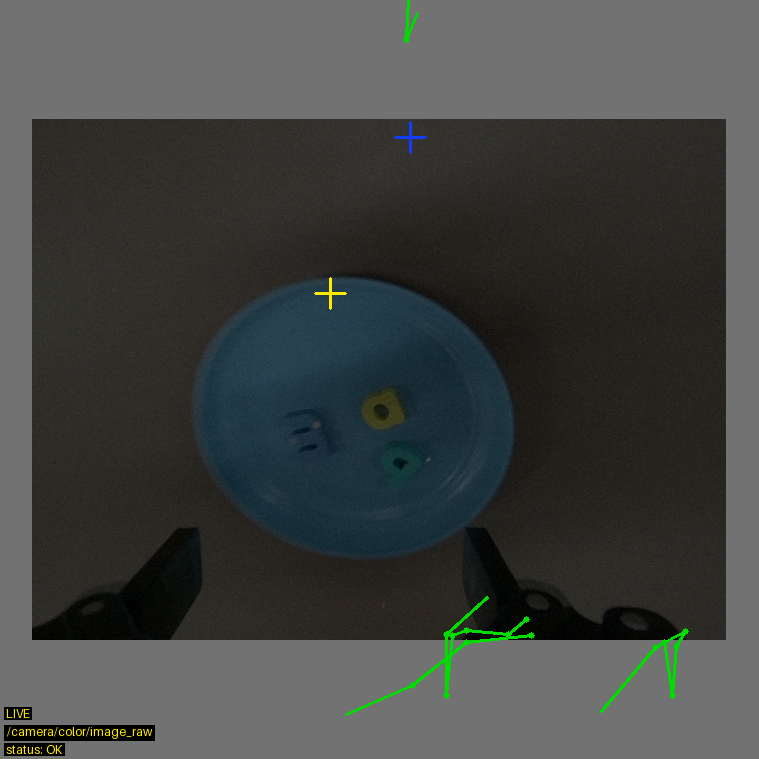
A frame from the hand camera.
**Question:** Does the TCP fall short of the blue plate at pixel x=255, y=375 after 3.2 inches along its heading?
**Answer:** Yes.

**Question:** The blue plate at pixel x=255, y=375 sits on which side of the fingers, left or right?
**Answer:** Left.

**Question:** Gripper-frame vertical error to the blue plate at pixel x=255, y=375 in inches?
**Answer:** Up 1.9 inches.

